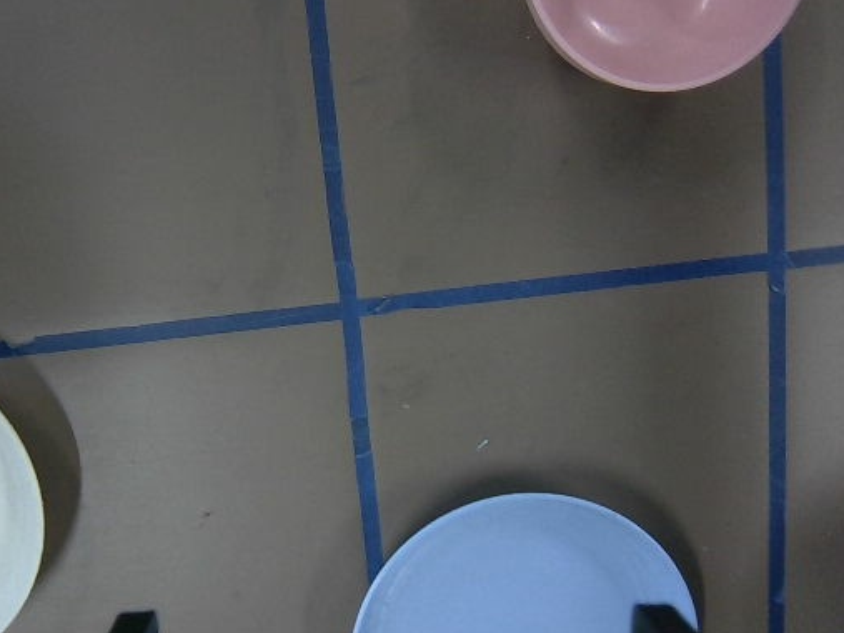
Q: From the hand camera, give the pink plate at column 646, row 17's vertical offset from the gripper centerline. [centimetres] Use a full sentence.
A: The TCP, moving up or down in the tool frame to center on the pink plate at column 646, row 17, needs to go 20.6 cm up.
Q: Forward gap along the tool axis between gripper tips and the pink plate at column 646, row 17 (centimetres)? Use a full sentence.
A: The forward distance from the fingertips along the approach axis to the pink plate at column 646, row 17 is 25.7 cm.
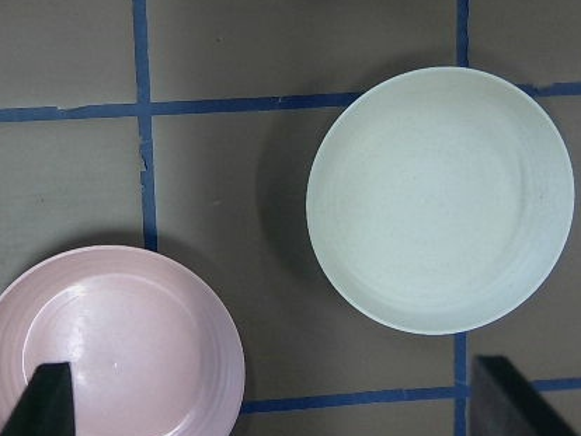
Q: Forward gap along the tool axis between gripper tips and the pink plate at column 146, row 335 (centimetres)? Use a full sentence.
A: The forward distance from the fingertips along the approach axis to the pink plate at column 146, row 335 is 33.9 cm.
